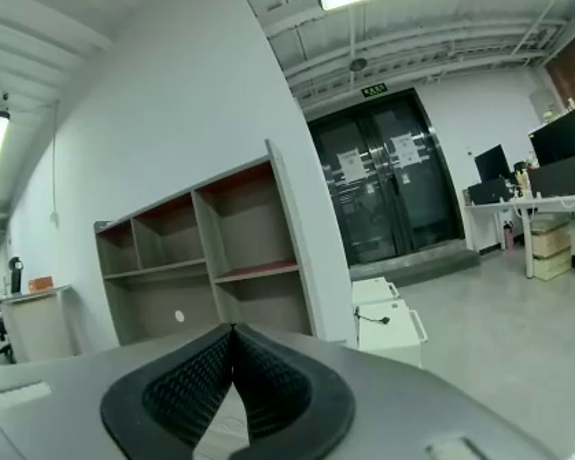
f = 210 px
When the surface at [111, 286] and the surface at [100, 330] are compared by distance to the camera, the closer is the surface at [111, 286].
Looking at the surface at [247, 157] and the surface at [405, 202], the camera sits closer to the surface at [247, 157].
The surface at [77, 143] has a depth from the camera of 90.4 cm.
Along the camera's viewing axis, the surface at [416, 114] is 297.2 cm out.
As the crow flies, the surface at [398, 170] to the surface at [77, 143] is 384.3 cm.
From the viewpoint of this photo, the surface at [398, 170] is 309.9 cm away.
